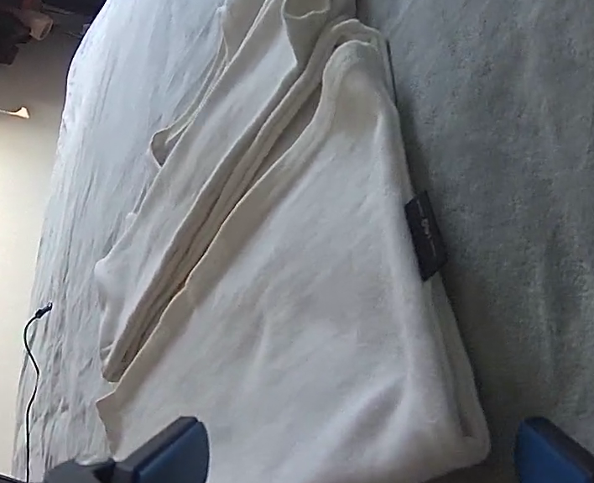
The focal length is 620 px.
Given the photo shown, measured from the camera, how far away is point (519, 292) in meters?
0.149

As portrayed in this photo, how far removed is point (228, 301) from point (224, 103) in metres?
0.129

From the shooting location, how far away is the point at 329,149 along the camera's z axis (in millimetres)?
246

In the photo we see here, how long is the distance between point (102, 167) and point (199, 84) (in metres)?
0.422

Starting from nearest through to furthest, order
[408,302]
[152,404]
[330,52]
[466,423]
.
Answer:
[466,423] < [408,302] < [330,52] < [152,404]

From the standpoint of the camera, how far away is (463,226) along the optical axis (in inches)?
6.85

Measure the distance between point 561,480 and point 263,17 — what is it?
29.4 cm

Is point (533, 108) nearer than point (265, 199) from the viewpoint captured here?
Yes

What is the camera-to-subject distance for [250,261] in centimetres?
28.6

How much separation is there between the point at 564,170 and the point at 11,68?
2.829m

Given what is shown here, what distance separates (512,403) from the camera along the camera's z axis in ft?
0.468

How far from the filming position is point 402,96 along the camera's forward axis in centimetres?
22.0

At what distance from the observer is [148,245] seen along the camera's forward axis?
44.9 cm

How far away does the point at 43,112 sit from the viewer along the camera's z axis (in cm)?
249.9

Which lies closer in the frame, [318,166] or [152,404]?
[318,166]

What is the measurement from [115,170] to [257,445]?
568mm

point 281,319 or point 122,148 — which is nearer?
point 281,319

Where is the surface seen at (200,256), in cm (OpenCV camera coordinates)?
(-5.7, 0.9, 36.7)

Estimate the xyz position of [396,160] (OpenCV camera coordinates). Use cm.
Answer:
(3.2, -2.7, 20.2)

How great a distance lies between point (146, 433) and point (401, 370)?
26.1cm

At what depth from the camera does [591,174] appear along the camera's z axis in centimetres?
13.7

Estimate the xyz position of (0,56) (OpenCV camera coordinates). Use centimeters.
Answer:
(-129.3, -80.4, 240.7)

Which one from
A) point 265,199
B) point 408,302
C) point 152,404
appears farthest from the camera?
point 152,404
